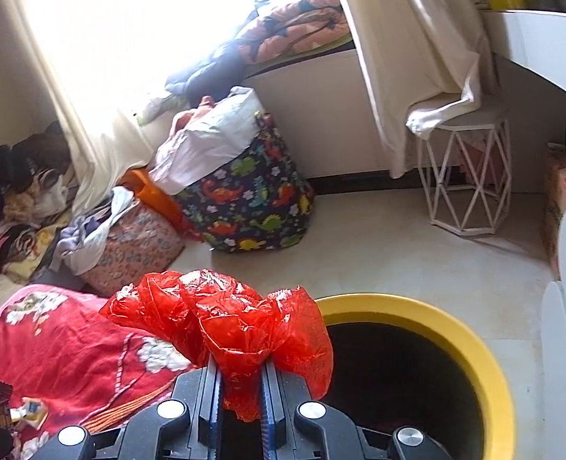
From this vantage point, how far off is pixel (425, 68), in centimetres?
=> 90.9
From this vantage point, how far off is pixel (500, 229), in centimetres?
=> 97.0
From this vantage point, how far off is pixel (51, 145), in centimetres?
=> 154.6
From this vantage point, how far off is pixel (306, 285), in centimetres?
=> 110.4
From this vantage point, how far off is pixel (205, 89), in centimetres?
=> 131.3
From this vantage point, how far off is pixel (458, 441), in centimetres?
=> 19.8
